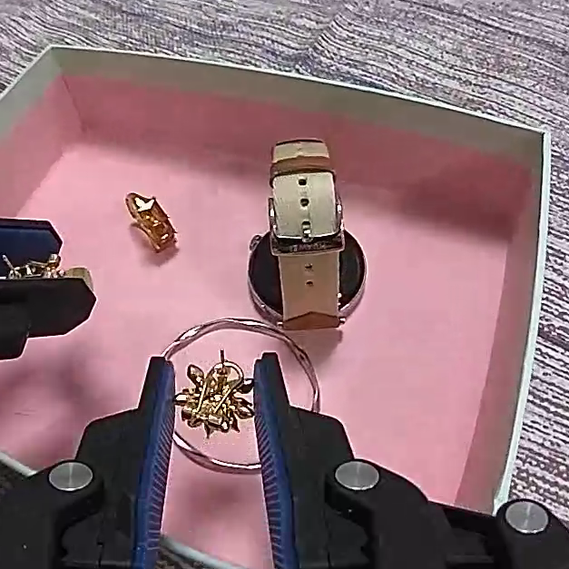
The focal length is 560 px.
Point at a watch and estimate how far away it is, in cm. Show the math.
Pixel: (306, 212)
Endpoints: (269, 235), (343, 233)
Size in pixels = √((343 - 269)² + (235 - 233)²) = 74 px
True size ≈ 1.9 cm
Depth = focal length · true size / size in pixels = 560 · 1.9 / 74 = 14.4 cm
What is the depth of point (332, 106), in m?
0.19
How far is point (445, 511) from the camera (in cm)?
7.2
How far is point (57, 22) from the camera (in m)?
0.31
